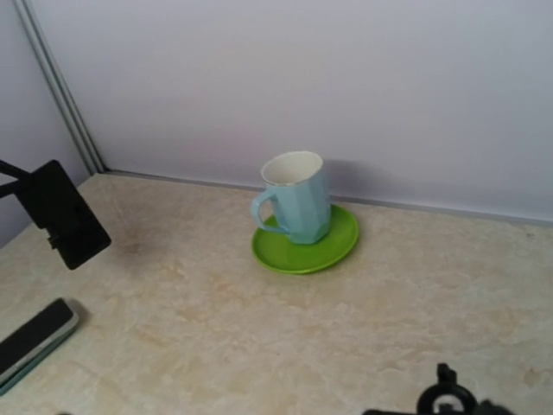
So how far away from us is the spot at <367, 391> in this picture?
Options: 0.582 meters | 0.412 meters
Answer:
0.412 meters
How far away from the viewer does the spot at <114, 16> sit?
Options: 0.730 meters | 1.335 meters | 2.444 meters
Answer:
0.730 meters
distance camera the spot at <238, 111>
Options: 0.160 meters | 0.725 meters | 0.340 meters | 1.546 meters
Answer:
0.725 meters
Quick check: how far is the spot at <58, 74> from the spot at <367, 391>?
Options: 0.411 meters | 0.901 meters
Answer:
0.901 meters
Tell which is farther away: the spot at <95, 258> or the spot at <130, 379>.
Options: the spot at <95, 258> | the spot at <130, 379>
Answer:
the spot at <95, 258>
